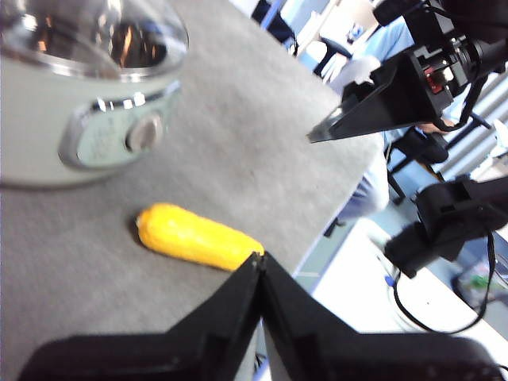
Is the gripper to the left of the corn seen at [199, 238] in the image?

no

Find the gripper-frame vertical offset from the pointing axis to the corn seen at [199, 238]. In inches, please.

Move 3.3 in down.

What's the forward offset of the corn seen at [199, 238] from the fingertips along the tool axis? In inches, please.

About 7.4 in, forward only.

